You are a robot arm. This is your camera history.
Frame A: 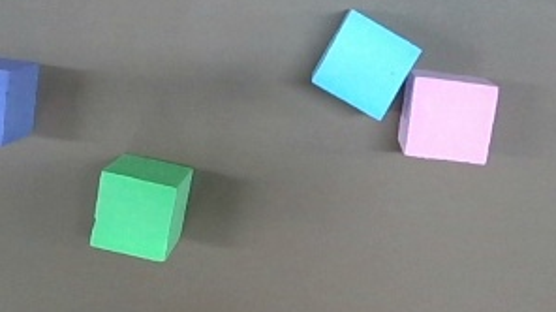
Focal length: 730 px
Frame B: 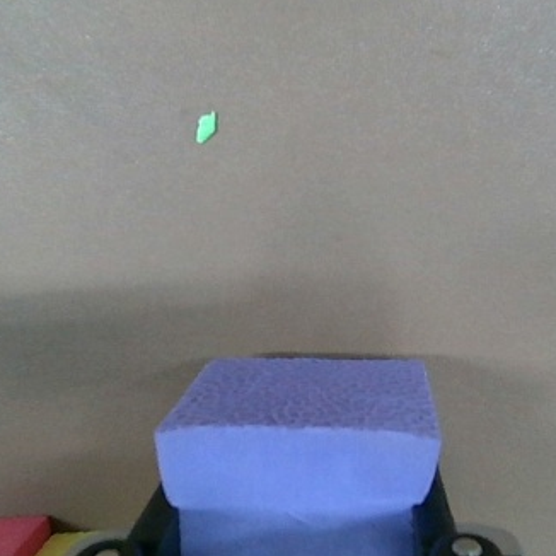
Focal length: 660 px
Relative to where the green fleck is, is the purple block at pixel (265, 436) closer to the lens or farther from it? closer
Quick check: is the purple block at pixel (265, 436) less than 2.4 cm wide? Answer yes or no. no
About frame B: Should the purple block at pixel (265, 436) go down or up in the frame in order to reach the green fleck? up
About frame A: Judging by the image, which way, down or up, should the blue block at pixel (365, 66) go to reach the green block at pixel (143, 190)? down
